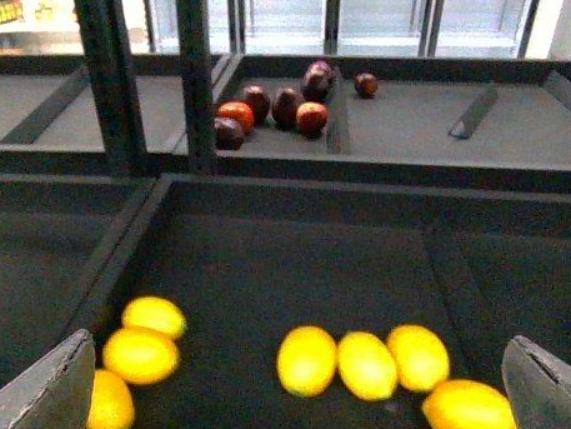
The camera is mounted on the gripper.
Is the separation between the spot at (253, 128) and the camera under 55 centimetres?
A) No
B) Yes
A)
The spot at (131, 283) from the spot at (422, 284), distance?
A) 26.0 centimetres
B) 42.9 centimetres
B)
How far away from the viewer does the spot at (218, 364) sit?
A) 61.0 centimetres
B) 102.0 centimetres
A)
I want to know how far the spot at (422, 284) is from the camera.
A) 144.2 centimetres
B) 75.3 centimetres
B)
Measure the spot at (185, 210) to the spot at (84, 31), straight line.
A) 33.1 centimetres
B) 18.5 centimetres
A)
